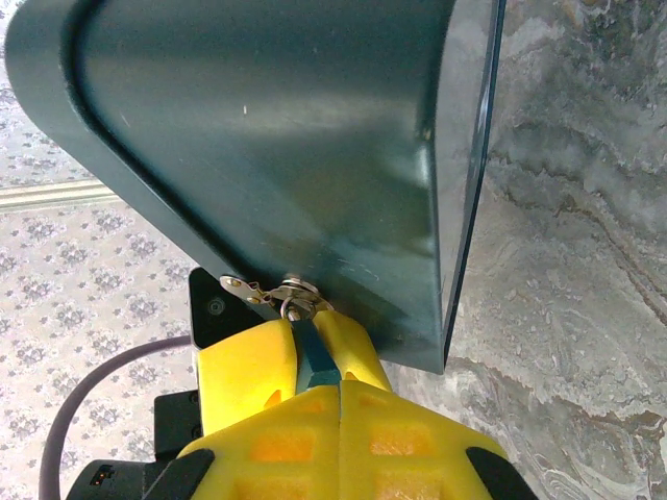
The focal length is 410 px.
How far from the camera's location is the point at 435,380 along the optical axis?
1.291 ft

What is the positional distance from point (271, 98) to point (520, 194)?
6.74 inches

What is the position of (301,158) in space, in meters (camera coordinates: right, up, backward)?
(-0.005, 0.014, -0.064)

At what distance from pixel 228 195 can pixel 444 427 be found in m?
0.059

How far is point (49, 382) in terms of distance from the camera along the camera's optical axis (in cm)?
69.0

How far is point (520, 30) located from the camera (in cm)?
17.9

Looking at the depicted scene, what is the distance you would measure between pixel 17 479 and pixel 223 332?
72.5cm

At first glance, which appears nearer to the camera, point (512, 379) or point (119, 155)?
point (119, 155)

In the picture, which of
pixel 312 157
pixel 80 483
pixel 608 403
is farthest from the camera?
pixel 80 483

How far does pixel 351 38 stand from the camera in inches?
1.95

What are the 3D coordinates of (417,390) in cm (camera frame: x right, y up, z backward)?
(9.7, -16.5, -47.9)

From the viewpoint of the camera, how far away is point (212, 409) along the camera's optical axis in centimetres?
11.1

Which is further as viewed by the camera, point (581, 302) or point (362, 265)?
point (581, 302)

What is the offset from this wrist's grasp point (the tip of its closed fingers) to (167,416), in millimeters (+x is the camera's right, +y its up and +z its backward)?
(-68, -31, -68)

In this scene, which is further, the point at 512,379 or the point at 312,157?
the point at 512,379

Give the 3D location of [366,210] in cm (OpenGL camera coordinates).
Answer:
(0.5, 0.7, -7.1)

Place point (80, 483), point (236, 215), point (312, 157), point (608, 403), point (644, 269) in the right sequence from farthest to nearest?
point (80, 483), point (608, 403), point (644, 269), point (236, 215), point (312, 157)

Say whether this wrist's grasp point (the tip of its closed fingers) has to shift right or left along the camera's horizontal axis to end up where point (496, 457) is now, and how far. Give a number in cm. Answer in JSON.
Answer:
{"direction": "right", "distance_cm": 2.3}

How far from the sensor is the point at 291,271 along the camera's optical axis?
0.108 metres

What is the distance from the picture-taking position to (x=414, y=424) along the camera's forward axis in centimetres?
7.2

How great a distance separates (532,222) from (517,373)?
0.285 ft

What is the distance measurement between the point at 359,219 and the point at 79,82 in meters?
0.052

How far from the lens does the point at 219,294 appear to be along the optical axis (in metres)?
0.193

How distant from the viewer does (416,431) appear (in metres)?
0.071

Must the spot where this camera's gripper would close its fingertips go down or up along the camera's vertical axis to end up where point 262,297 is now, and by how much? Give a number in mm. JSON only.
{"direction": "up", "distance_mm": 21}

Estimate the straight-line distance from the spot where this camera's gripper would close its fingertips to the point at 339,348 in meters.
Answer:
0.018
